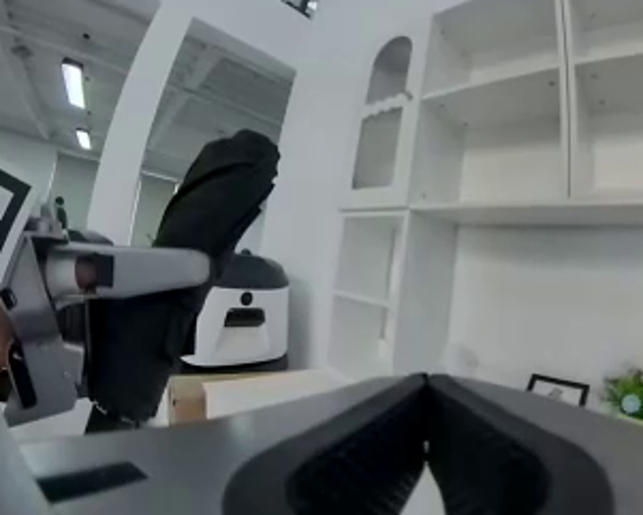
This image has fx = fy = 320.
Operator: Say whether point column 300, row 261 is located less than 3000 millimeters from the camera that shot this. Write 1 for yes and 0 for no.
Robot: 1
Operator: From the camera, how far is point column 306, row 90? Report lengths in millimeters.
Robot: 1921 millimeters.
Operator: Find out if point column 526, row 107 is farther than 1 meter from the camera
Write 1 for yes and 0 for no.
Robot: 0
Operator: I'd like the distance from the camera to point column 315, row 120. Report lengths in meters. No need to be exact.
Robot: 1.76 meters.
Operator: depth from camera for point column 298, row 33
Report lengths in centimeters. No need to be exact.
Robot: 209 centimeters.
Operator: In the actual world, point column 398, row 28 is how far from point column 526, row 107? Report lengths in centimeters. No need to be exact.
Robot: 54 centimeters.
